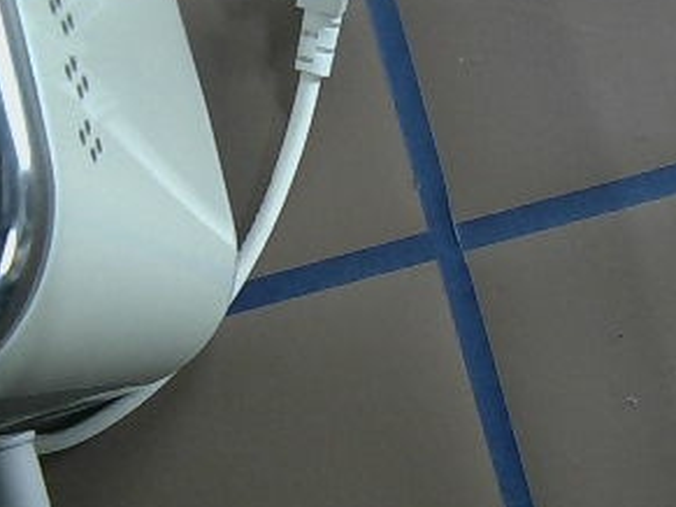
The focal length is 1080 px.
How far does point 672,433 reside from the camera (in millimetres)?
347

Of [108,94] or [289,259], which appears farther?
[289,259]

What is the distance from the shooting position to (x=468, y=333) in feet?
1.18

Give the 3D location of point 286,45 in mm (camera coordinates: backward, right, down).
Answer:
(-373, -16, -68)

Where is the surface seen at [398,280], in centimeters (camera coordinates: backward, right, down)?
(-36.3, 2.0, 0.9)

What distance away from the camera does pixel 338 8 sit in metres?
0.35

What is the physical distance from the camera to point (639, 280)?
0.35m

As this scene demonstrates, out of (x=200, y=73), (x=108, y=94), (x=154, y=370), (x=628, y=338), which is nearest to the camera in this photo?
(x=108, y=94)

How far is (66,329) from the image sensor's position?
0.22 meters

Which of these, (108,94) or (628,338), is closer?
(108,94)

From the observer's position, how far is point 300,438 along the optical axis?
0.36 meters

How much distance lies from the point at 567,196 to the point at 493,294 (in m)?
0.04

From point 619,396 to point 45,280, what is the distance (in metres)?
0.21

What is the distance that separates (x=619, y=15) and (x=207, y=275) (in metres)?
0.16

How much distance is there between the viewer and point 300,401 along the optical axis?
36.4cm

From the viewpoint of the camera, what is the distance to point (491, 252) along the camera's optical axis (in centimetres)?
36.0

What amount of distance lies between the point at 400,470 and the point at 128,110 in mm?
157

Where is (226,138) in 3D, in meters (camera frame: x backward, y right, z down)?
(-0.373, -0.036, -0.037)

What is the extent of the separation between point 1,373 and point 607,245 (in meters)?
0.21

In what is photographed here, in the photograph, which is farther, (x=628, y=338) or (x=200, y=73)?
(x=200, y=73)

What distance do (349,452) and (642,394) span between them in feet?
0.33

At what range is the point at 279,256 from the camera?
0.37 meters

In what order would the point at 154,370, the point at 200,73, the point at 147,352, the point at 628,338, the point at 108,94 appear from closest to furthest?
1. the point at 108,94
2. the point at 147,352
3. the point at 154,370
4. the point at 628,338
5. the point at 200,73
